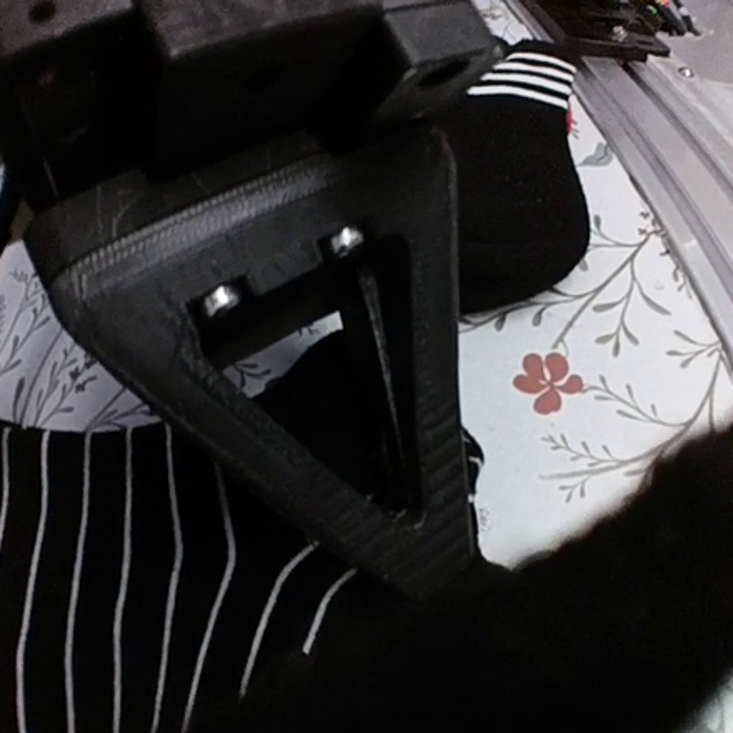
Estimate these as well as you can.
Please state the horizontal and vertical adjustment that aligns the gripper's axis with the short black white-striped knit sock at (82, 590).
Slide 2.7 inches to the left and 0.2 inches up.
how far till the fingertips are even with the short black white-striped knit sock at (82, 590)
Still 0.5 inches.
